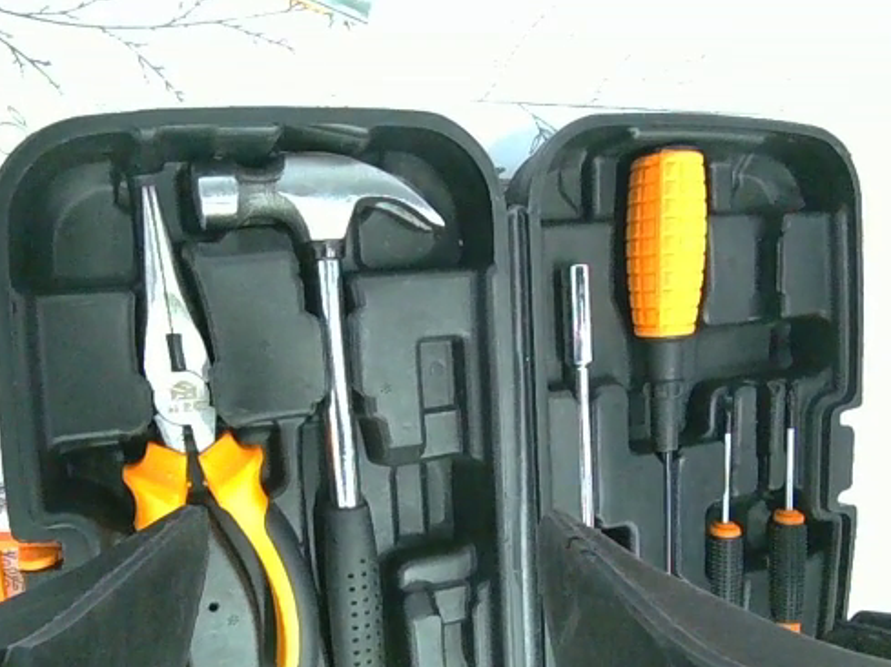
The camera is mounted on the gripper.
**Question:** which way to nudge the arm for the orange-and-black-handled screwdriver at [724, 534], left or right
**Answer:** For the orange-and-black-handled screwdriver at [724, 534], it's right.

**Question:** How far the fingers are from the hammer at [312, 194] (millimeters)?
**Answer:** The hammer at [312, 194] is 102 mm away.

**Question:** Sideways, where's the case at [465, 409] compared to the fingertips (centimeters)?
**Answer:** Close to 2.9 cm right.

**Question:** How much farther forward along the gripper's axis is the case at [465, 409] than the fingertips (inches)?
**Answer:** About 2.7 in, forward only.

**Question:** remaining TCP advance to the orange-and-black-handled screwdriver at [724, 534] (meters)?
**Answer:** Around 0.062 m forward.

